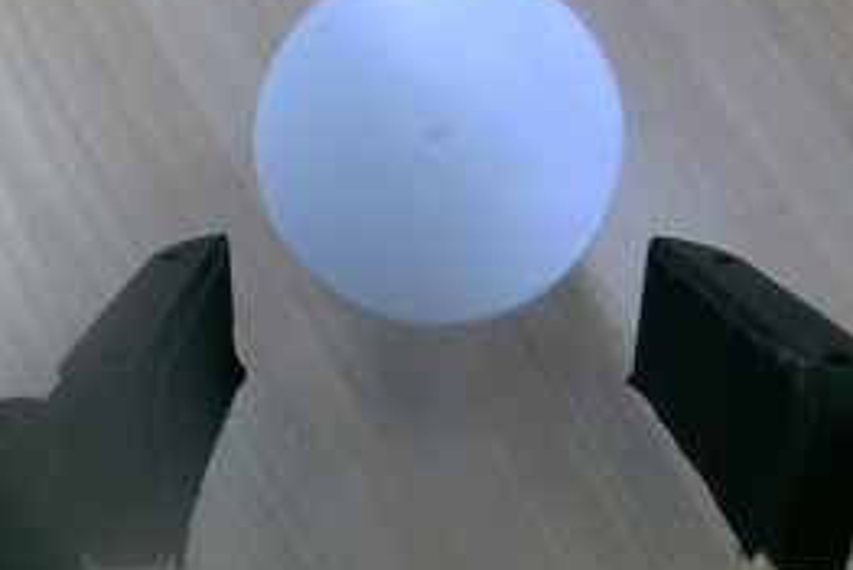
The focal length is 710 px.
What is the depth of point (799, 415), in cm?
6.6
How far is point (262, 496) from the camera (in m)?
0.137
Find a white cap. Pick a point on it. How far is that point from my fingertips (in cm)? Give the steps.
Where the fingertips would meet: at (429, 281), depth ≈ 11.2 cm
White cap: at (437, 125), depth ≈ 7.8 cm
Ahead = object depth - fingertip depth = 7.8 - 11.2 = -3.4 cm
Right of the fingertips ≈ -0.2 cm
Down from the fingertips ≈ -1.9 cm
Straight-line distance = √(ahead² + right² + down²) = √((-3.4)² + (-0.2)² + (-1.9)²) = 3.9 cm
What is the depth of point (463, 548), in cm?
13.5
